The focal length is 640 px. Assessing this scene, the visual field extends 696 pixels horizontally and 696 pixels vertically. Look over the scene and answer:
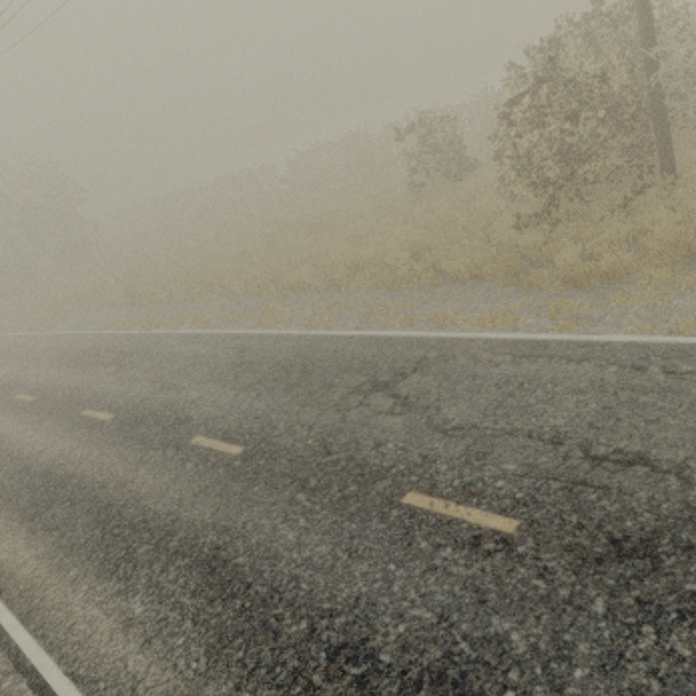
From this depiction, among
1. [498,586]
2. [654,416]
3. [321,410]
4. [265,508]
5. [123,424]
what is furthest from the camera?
[123,424]

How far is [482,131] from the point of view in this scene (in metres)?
25.5

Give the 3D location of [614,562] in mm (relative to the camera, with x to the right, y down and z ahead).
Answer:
(2254, 1814, 5171)

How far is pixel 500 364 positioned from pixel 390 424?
5.97ft

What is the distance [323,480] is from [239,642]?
7.75 ft

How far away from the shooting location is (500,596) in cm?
537

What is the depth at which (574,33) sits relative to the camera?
46.4 ft

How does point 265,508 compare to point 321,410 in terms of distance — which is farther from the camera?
point 321,410

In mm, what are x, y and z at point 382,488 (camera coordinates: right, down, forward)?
(417, 1671, 7465)

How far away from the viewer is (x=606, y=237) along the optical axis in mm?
11009

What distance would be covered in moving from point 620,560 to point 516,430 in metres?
2.41

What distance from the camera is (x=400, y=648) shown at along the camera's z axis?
536 cm

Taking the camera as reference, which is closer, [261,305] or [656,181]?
[656,181]

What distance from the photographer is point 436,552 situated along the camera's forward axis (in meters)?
6.17

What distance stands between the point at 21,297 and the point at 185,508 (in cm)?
3207

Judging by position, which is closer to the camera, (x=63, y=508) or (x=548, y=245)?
(x=63, y=508)

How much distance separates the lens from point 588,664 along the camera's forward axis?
450 centimetres

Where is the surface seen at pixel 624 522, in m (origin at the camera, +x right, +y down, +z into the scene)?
(2.48, 1.57, 5.50)

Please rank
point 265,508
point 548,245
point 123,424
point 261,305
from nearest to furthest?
point 265,508
point 548,245
point 123,424
point 261,305

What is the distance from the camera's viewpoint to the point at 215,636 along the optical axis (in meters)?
6.51
